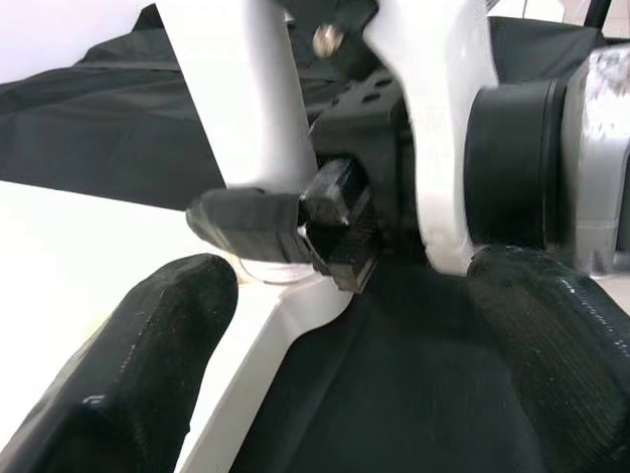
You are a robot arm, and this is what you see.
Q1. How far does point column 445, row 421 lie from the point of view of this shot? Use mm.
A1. The depth of point column 445, row 421 is 168 mm.

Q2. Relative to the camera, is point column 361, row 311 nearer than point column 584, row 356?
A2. no

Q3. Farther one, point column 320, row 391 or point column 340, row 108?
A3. Given point column 320, row 391 and point column 340, row 108, the farther one from the lens is point column 320, row 391.

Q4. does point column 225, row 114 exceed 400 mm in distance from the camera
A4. no

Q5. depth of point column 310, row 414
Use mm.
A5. Looking through the camera, point column 310, row 414 is about 179 mm away.

